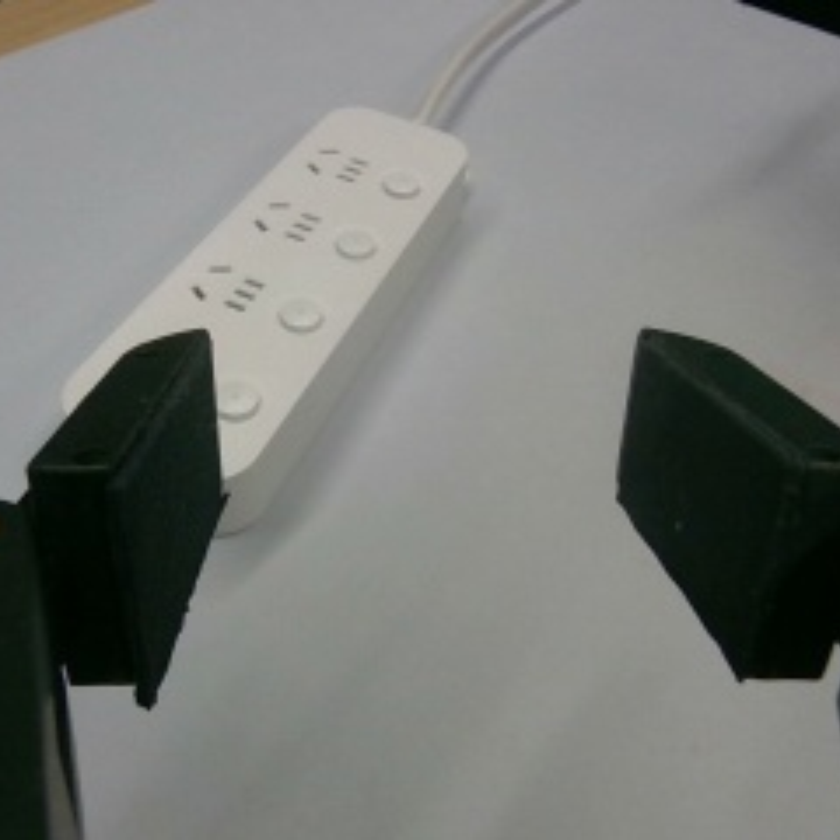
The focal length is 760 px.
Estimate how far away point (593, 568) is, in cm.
24.5
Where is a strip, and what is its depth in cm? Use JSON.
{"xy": [299, 288], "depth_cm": 27.2}
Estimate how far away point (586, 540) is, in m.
0.251
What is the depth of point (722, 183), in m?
0.380
